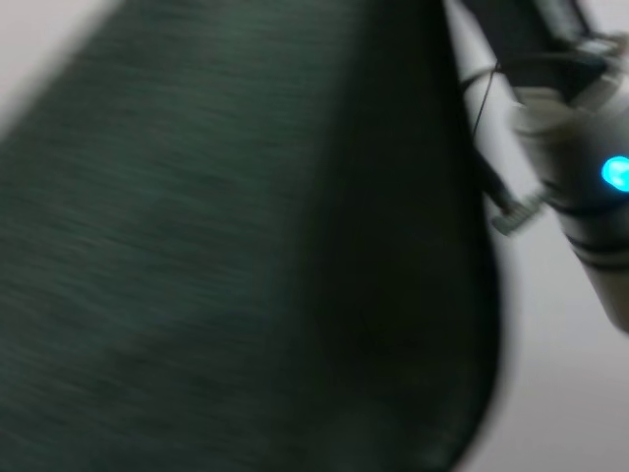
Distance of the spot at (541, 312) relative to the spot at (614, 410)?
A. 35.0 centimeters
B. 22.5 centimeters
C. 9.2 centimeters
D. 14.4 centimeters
D. 14.4 centimeters
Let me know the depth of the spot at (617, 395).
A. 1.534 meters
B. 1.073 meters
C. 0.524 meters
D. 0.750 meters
D. 0.750 meters
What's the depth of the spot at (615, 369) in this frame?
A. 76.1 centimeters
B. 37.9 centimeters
A. 76.1 centimeters
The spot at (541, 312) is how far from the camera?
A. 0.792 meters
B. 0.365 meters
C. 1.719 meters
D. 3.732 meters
A. 0.792 meters
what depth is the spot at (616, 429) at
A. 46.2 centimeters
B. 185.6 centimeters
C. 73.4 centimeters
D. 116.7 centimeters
C. 73.4 centimeters
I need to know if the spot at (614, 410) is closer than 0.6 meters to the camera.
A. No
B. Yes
A. No
